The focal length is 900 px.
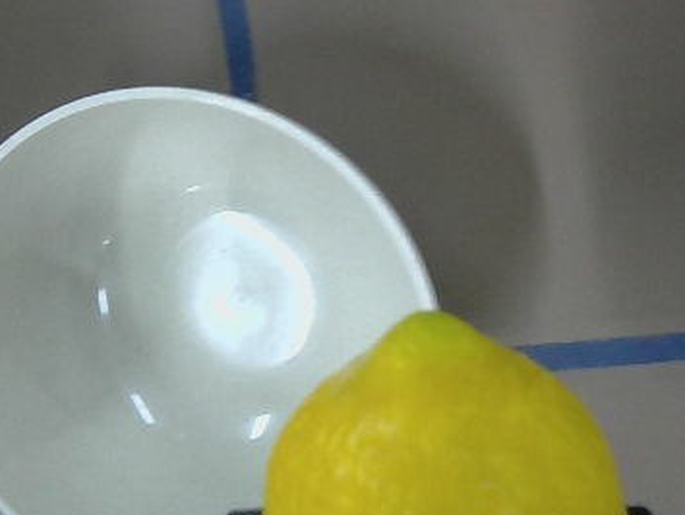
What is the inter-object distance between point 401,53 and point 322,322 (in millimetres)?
96

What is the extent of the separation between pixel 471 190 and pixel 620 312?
0.065 meters

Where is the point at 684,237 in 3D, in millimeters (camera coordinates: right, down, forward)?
(112, -7, 292)

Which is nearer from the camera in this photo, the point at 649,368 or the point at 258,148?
the point at 258,148

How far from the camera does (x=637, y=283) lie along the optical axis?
0.297 meters

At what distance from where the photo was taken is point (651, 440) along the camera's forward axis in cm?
30.7

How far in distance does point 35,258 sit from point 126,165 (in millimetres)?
42

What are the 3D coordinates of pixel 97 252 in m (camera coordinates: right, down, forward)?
(-0.086, -0.002, 0.319)

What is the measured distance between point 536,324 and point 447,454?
0.177m

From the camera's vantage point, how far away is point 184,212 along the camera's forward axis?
12.47 inches

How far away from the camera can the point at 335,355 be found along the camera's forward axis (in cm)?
31.3

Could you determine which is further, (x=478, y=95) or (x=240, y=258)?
(x=240, y=258)

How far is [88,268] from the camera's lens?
1.041 feet

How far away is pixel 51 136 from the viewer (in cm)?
25.7

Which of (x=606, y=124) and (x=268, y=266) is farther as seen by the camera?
(x=268, y=266)

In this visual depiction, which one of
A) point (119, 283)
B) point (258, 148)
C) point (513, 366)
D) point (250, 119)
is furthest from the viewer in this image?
point (119, 283)

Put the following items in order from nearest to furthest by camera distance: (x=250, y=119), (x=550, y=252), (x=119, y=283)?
(x=250, y=119) < (x=550, y=252) < (x=119, y=283)

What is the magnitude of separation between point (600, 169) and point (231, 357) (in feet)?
0.477

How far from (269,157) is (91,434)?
0.114 m

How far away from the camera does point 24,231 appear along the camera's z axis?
0.285m

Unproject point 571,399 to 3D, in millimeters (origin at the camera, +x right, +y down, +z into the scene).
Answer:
(39, 24, 153)

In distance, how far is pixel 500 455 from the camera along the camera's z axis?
136mm

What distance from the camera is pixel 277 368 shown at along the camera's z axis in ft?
1.066
